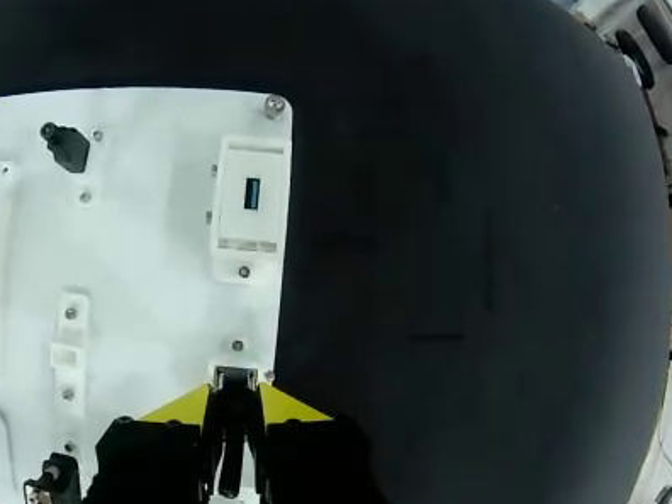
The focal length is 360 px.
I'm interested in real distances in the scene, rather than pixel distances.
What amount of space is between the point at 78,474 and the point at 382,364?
15.8 centimetres

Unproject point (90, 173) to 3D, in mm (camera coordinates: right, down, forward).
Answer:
(-111, -38, 135)

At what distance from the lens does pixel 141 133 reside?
14.4 centimetres

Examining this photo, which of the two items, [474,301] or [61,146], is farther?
[474,301]

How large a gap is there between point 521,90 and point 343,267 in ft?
0.618

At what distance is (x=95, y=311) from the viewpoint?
13.1cm

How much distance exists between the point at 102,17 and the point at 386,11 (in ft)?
0.581

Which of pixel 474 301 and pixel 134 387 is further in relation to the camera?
pixel 474 301

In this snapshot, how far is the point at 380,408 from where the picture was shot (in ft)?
0.545

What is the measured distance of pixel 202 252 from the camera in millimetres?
146

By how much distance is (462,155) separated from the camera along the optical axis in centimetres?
19.3

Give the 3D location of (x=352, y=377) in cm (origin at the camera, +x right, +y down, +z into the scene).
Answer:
(0.9, 5.9, 16.4)

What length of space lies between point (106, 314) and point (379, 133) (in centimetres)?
16.0

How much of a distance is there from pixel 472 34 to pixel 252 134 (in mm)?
183

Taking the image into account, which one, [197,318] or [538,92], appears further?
[538,92]

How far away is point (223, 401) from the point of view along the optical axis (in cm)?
10.1

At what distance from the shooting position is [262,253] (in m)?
0.133

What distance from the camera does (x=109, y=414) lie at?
127 mm

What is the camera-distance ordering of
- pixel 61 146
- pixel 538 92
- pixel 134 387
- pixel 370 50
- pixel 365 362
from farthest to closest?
1. pixel 538 92
2. pixel 370 50
3. pixel 365 362
4. pixel 134 387
5. pixel 61 146

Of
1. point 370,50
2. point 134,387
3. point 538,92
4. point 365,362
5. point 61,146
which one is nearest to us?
point 61,146

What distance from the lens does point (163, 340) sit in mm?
138

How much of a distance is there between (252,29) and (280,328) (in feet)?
0.527

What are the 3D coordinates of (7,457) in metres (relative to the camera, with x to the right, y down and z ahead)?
(-0.164, 0.112, 0.105)
